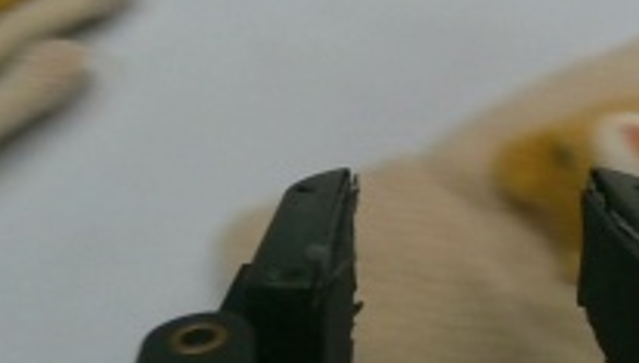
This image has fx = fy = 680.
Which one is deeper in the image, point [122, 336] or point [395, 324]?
point [122, 336]
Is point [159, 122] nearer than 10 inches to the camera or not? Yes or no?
yes
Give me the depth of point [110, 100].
approximately 7.9 inches
